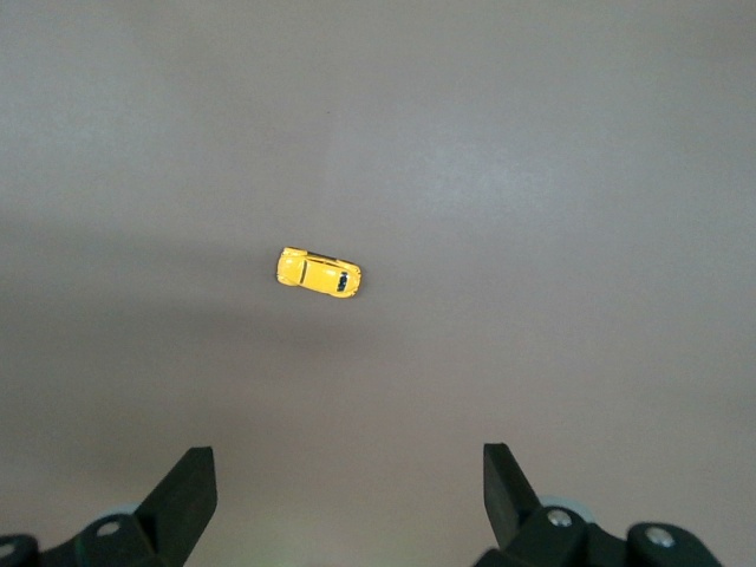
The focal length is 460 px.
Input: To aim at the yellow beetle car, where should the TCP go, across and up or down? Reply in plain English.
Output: Move 5.4 cm to the left and 2.7 cm up to align with the yellow beetle car.
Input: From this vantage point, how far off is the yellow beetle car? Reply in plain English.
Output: About 55.6 cm from the camera.
